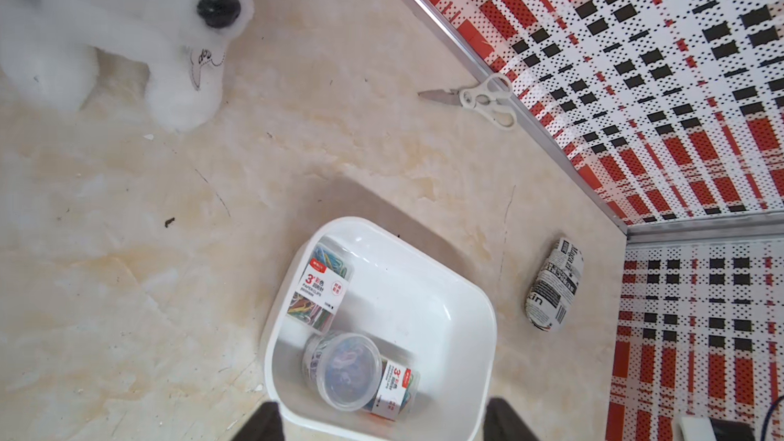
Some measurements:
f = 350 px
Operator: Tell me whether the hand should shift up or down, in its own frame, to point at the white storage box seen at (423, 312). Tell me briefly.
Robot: It's down in the gripper's frame.
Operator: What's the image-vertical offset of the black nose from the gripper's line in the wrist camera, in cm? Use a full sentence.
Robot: Looking through the wrist camera, the vertical separation between the gripper's forward line and the black nose is 9.5 cm up.
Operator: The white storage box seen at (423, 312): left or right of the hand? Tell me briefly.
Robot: The white storage box lies to the gripper's right.
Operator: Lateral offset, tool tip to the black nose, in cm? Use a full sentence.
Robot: The lateral offset of the black nose from the gripper fingertips is 8.1 cm left.
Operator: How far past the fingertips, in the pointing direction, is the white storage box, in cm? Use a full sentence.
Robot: The approach depth from the fingertips to the white storage box is about 26.6 cm.
